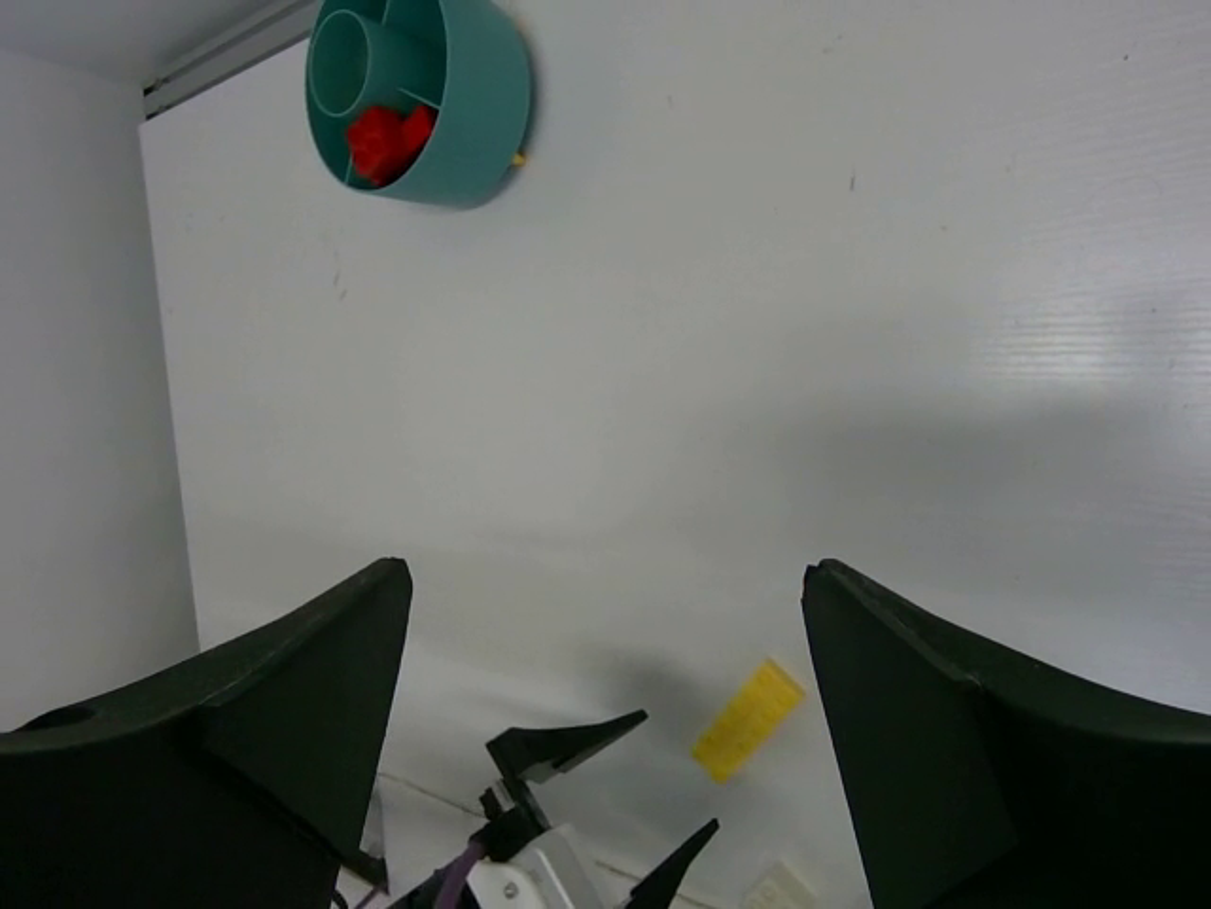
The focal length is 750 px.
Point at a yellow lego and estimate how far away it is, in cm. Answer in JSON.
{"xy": [759, 709], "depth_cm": 48.3}
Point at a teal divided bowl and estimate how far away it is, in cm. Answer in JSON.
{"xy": [451, 55], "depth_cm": 44.4}
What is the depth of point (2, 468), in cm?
83.4
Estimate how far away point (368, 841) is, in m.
0.754
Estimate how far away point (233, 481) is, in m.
0.829
